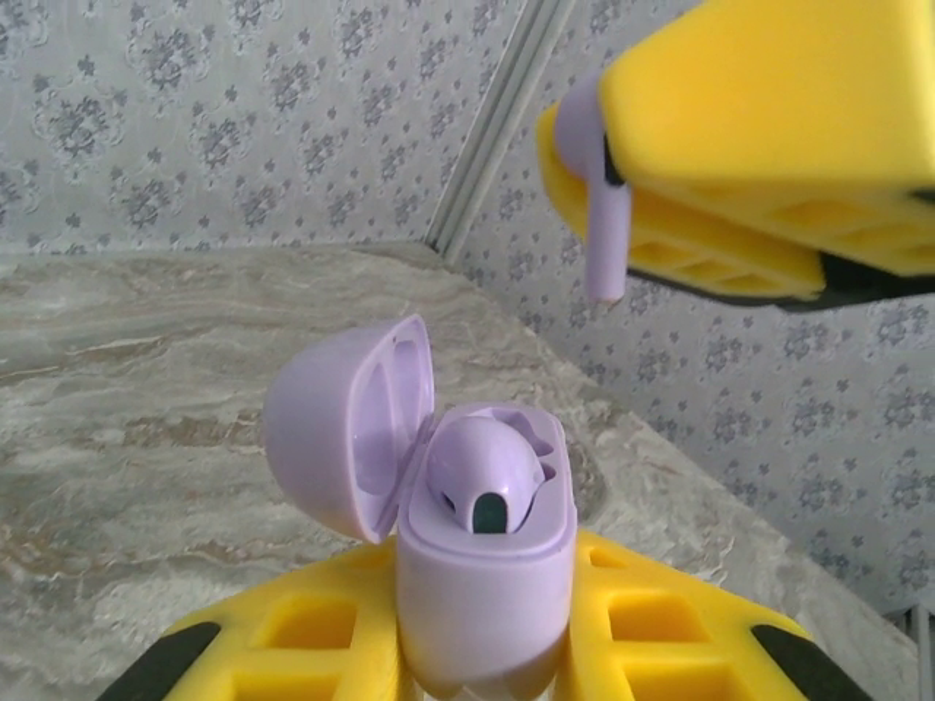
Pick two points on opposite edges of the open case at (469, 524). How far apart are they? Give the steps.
Physical size ≈ 4.3 cm
Opposite edges: (336, 336), (558, 648)
Size in the image = √((558 - 336)² + (648 - 336)²) = 383 px
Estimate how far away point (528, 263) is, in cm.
81.2
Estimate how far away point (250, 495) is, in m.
0.359
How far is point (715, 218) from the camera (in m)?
0.093
